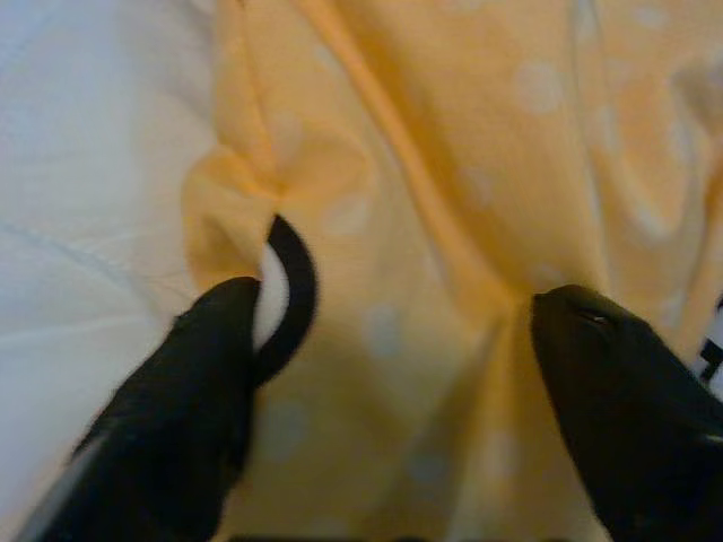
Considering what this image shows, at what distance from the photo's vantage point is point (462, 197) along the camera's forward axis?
95 mm

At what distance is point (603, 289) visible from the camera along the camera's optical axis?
96 mm

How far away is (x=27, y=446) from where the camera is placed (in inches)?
3.81

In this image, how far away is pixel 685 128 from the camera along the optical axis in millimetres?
106

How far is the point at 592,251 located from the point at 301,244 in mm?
59

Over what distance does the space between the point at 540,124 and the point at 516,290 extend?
3.5cm

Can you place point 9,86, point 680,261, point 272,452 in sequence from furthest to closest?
point 9,86, point 680,261, point 272,452

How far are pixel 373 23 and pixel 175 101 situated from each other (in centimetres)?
8.2

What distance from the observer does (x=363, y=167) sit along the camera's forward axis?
87mm

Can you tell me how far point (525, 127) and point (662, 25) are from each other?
0.175ft

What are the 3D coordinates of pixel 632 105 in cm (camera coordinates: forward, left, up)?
(10.3, -6.0, 3.7)

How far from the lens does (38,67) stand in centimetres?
13.8

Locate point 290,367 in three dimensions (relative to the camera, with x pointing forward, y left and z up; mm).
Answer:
(80, 13, -17)

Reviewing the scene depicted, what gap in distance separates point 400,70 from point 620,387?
0.229ft

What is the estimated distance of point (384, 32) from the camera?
3.61 inches

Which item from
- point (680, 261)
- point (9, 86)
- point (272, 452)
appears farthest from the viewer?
point (9, 86)

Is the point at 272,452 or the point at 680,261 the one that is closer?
the point at 272,452

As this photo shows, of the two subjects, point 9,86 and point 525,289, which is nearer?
point 525,289

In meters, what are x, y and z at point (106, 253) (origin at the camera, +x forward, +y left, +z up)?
(0.118, 0.067, 0.005)

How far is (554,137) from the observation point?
89mm

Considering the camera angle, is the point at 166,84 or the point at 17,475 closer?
the point at 17,475

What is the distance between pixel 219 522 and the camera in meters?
0.07

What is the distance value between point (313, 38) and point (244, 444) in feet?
0.26
